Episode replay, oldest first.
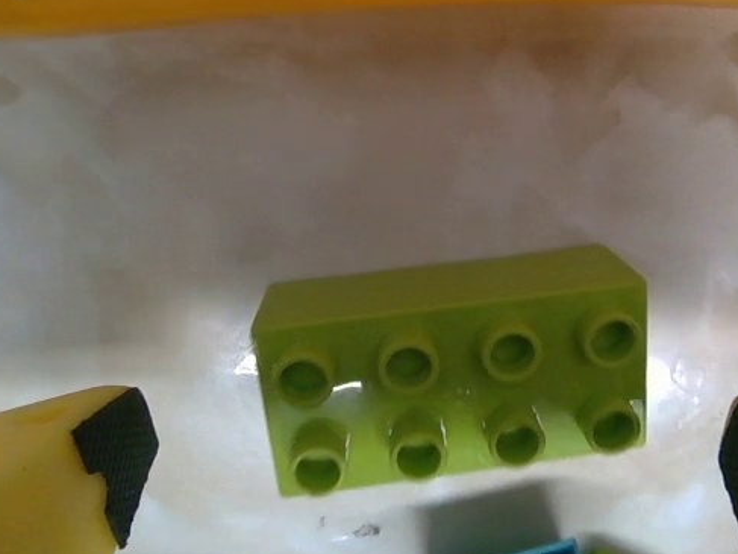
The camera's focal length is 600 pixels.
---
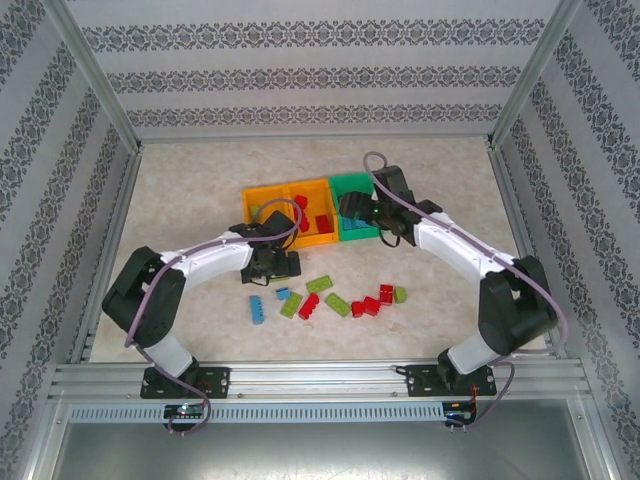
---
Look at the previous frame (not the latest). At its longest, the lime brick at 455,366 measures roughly 6.3 centimetres.
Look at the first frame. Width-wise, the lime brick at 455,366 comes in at 3.5 centimetres.
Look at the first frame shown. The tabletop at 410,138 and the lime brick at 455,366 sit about 3.9 centimetres from each other.
